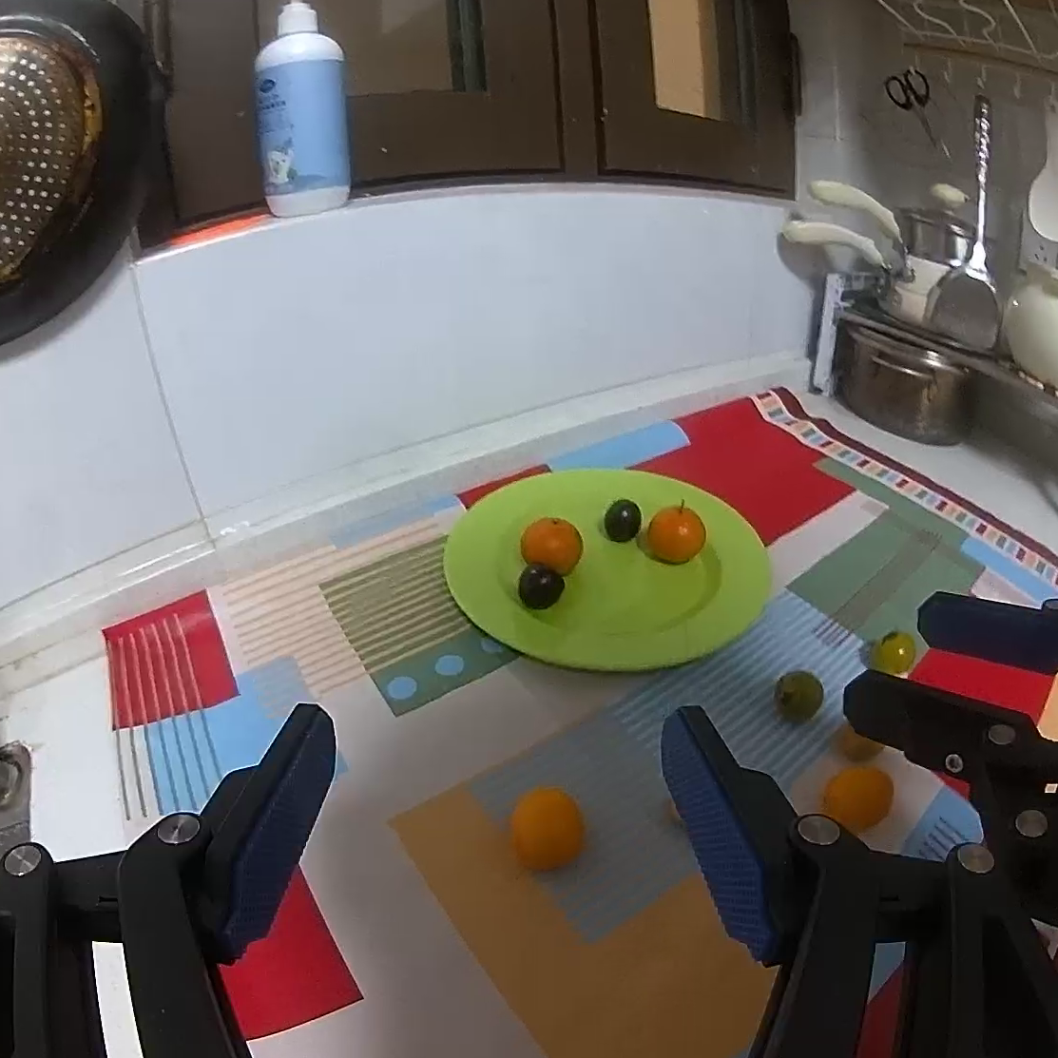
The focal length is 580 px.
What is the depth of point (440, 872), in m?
0.233
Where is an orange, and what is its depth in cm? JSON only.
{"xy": [548, 829], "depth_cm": 22.2}
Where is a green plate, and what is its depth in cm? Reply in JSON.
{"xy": [682, 627], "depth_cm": 33.6}
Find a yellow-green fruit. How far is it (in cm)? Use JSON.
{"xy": [893, 651], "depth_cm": 28.7}
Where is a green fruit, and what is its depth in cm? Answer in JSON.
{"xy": [798, 696], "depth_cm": 27.1}
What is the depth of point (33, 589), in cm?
31.9
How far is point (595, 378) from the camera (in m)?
0.503
